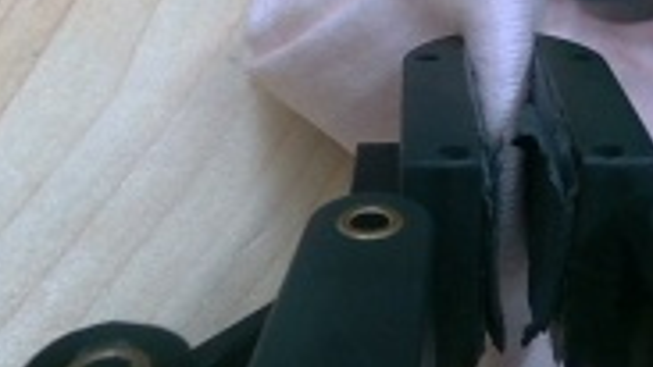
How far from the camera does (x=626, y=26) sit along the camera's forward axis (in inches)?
4.70

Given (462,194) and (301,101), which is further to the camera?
(301,101)

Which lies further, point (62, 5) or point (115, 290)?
point (62, 5)

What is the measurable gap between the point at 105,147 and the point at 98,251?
0.065 feet

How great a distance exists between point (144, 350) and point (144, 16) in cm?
11.0

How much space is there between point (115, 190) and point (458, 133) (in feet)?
0.268

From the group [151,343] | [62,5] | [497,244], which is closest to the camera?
[151,343]

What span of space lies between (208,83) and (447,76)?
7.3cm

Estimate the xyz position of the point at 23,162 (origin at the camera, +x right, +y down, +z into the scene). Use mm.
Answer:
(-53, -4, 147)

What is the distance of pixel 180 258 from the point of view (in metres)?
0.139

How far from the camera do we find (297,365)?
59 mm

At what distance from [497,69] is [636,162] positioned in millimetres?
27

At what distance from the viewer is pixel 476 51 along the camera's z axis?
0.318 feet

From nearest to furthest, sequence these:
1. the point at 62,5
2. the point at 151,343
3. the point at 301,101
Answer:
1. the point at 151,343
2. the point at 301,101
3. the point at 62,5

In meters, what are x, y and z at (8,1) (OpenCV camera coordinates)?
(-0.062, -0.037, 0.162)

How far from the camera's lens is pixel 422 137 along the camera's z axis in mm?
80

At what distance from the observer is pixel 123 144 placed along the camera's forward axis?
149 millimetres

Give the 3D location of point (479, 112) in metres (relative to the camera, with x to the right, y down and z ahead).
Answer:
(0.018, -0.008, 0.090)

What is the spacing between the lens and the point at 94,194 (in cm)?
14.4

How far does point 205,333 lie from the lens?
0.134 m

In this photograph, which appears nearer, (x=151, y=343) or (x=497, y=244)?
(x=151, y=343)

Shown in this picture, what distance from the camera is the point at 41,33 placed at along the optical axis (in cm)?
15.9
